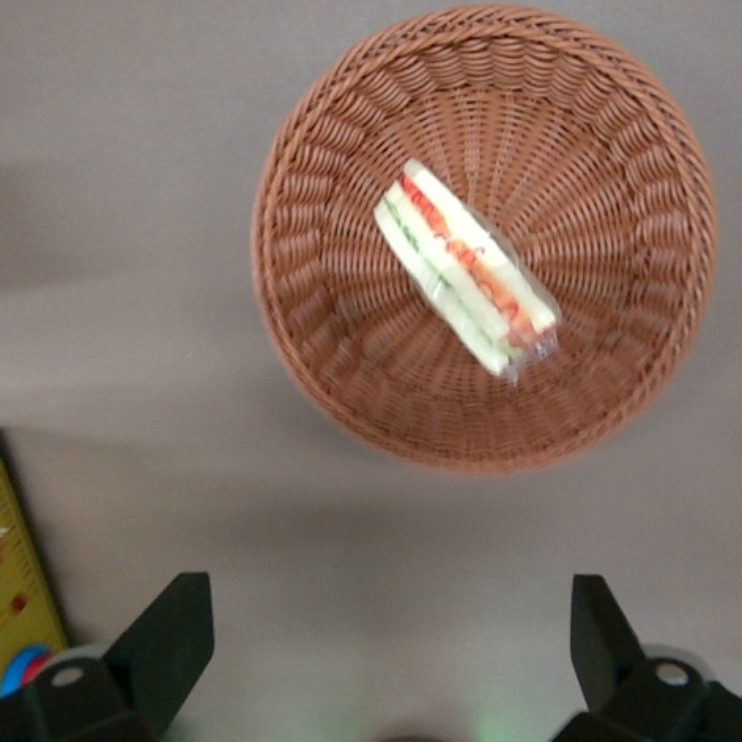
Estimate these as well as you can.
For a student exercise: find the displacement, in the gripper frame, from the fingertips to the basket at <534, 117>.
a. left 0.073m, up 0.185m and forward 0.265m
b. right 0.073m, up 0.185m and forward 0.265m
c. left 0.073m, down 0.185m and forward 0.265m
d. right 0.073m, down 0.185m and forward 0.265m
b
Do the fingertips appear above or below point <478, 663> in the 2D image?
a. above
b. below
a
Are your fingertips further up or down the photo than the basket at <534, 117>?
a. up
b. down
b
